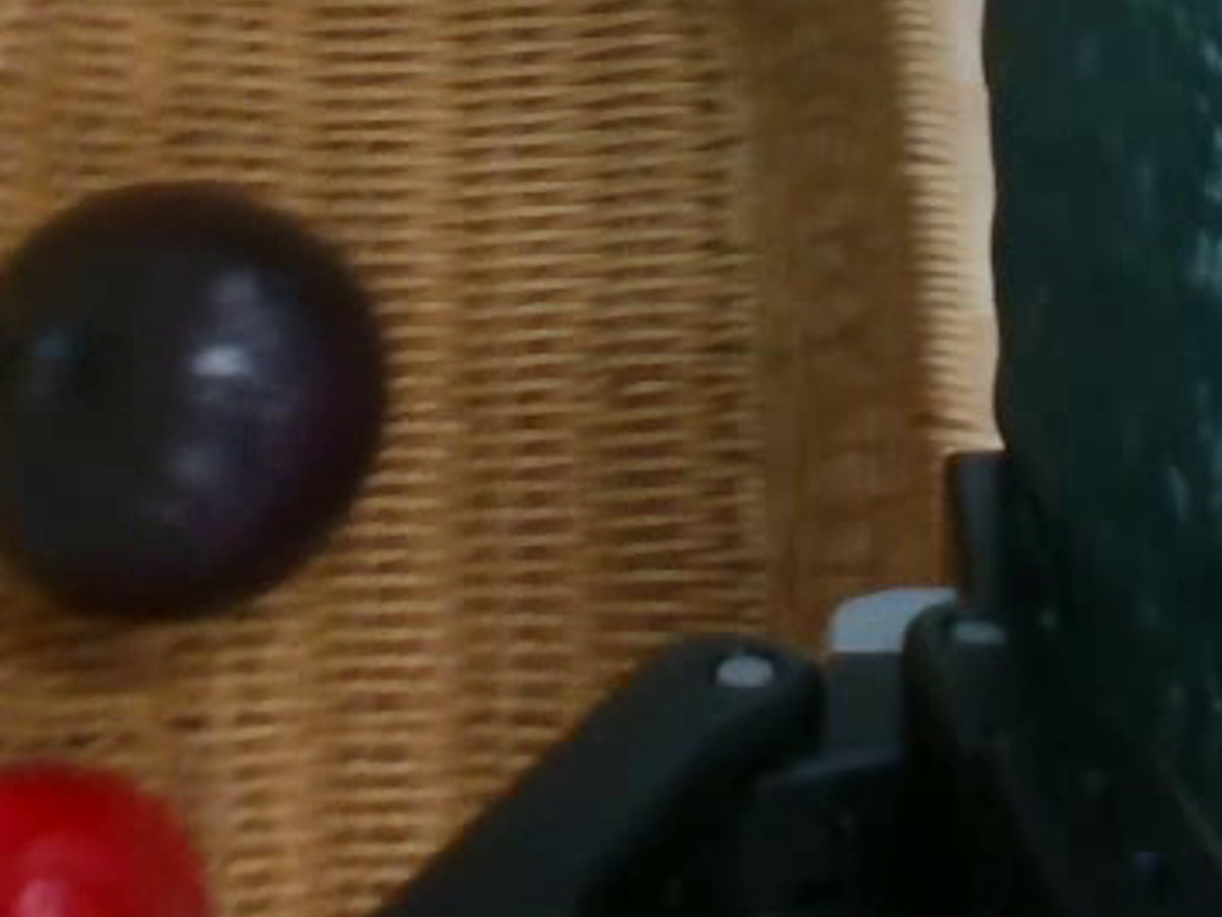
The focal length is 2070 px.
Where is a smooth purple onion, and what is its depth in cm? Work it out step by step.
Position in the image: (166, 393)
Opposite edges: (30, 242), (297, 565)
Span in pixels = sqrt((297 - 30)^2 + (565 - 242)^2) = 419 px
Real span: about 7.4 cm
Distance = focal length * real span / span in pixels = 2070 * 7.4 / 419 = 36.6 cm
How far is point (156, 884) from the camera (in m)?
0.357
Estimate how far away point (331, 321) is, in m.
0.376
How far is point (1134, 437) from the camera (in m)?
0.154
